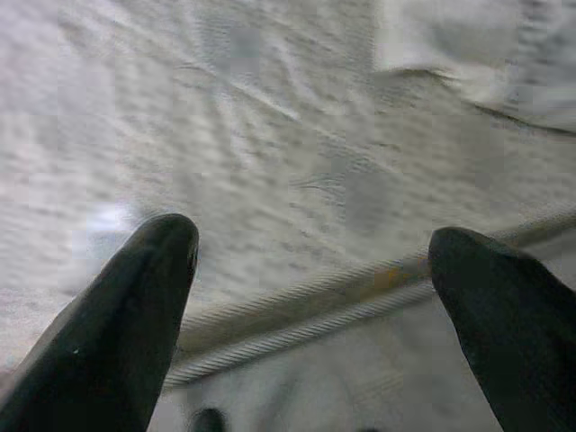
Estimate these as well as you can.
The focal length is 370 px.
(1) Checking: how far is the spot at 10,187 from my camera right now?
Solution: 29.8 centimetres
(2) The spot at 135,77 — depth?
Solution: 33.9 centimetres
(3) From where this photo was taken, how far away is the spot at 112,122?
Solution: 32.4 centimetres
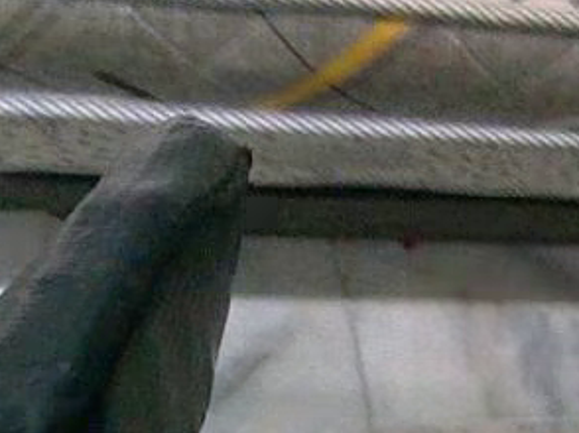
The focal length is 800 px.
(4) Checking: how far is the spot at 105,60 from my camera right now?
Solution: 38.3 centimetres
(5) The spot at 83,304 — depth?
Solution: 6.6 centimetres
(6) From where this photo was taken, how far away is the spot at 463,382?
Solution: 74.8 centimetres
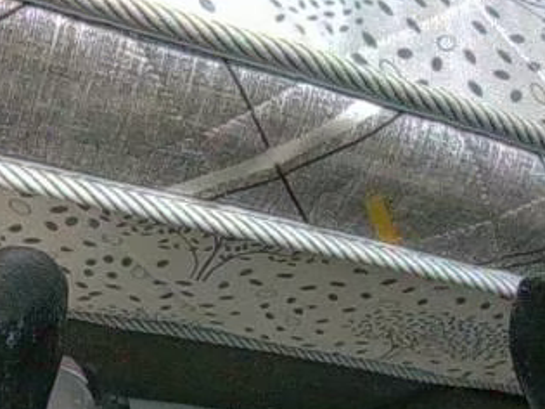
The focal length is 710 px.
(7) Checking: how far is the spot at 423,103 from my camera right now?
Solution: 28.3 centimetres
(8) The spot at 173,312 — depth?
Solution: 37.5 centimetres
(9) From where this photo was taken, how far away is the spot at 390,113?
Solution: 28.0 centimetres
